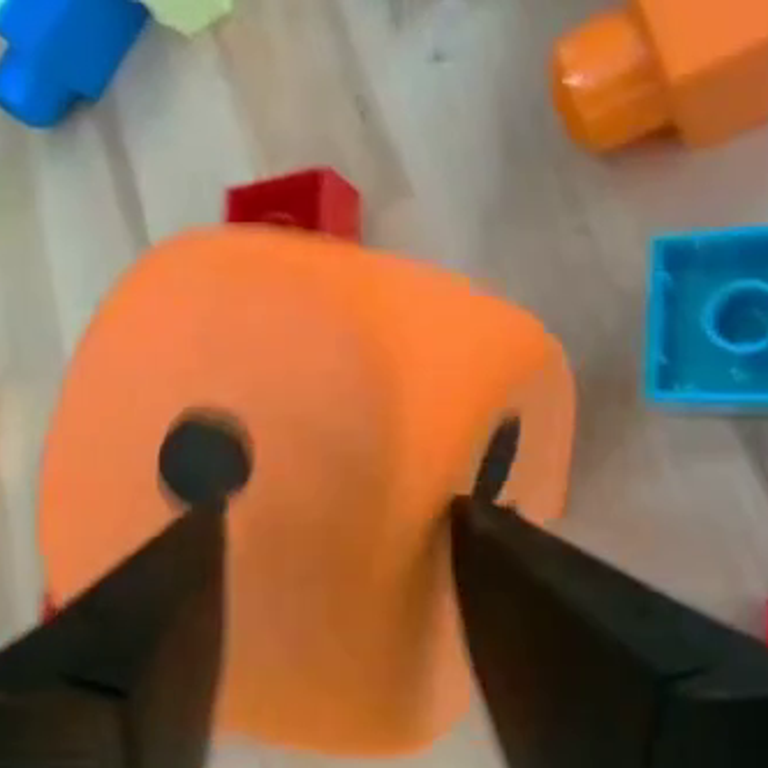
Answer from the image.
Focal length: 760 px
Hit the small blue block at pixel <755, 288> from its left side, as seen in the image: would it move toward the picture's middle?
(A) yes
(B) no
(B)
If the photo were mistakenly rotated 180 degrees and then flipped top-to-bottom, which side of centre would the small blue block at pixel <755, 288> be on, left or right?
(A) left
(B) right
(A)
